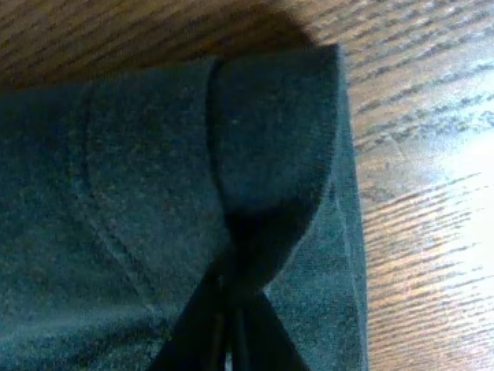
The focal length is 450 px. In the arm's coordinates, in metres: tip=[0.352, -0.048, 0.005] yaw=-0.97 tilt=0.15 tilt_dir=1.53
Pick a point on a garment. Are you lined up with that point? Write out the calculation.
Garment: pixel (19, 219)
Going straight down, the gripper lands at: (234, 255)
Offset right in the image ≈ -0.049 m
Offset up in the image ≈ 0.013 m
Image right, in the arm's axes = (cos(yaw), sin(yaw)) = (cos(-0.97), sin(-0.97)) = (0.565, -0.825)
Image up, in the arm's axes = (-sin(yaw), cos(yaw)) = (0.825, 0.565)
Move = offset right * image right + offset up * image up = -0.049 * (0.565, -0.825) + 0.013 * (0.825, 0.565) = (-0.017, 0.048) m
New position = tip + move = (0.352, -0.048) + (-0.017, 0.048) = (0.335, 0.000) m
Distance to move = sqrt((-0.017)^2 + 0.048^2) = 0.051 m
Lined up (within 0.02 m)? 0.051 >= 0.02, so no
